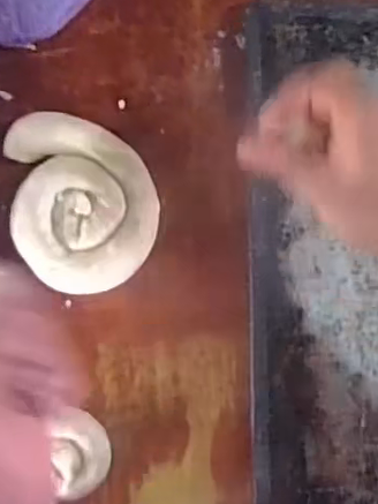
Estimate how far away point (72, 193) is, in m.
0.481
